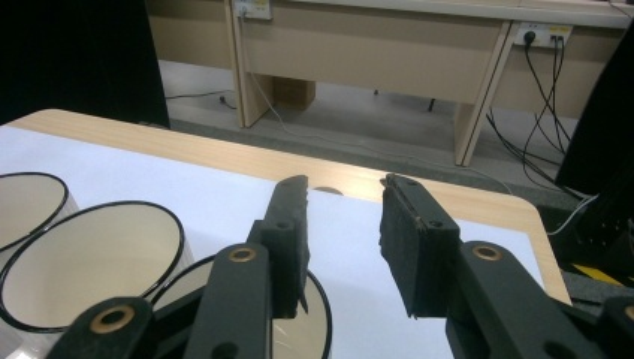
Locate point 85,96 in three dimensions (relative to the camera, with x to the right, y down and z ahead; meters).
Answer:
(-1.046, -0.379, 1.458)

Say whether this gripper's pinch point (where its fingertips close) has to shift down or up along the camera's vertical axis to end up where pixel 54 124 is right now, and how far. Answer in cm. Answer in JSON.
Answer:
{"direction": "up", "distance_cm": 9.8}

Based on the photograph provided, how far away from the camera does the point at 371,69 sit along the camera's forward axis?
150.2cm

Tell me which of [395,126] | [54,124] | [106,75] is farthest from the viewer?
[395,126]

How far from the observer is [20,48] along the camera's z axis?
1164 mm

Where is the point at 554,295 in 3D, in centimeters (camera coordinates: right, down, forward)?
(21.5, 10.4, 29.2)

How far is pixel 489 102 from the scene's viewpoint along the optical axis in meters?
1.418

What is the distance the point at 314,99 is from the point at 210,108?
703 mm

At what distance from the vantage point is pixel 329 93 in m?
2.364

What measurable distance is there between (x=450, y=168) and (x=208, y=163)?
1.437 m

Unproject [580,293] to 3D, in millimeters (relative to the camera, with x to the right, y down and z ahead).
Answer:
(860, 371, 1051)

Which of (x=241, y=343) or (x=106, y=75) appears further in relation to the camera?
(x=106, y=75)

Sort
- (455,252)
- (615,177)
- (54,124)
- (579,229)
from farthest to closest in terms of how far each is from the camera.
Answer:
(579,229), (615,177), (54,124), (455,252)

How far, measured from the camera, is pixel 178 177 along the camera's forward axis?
0.389m

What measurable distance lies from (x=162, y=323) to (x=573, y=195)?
1.845 meters

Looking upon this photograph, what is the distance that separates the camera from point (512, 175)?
62.29 inches

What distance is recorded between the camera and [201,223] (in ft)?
1.074

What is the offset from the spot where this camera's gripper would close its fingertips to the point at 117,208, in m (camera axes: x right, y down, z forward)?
(-0.135, 0.011, 0.091)

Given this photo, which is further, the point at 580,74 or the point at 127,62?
the point at 127,62

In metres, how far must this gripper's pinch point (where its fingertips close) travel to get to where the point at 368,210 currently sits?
0.243

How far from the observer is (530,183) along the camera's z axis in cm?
153.9

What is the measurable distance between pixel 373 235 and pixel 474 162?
1.559 metres

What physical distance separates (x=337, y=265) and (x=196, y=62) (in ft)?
5.813

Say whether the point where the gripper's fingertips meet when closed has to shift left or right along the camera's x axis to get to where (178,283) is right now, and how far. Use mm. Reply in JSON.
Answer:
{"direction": "left", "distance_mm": 78}

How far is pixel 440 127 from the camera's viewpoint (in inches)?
78.14

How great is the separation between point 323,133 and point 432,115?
2.511 ft

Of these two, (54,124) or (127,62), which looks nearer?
(54,124)
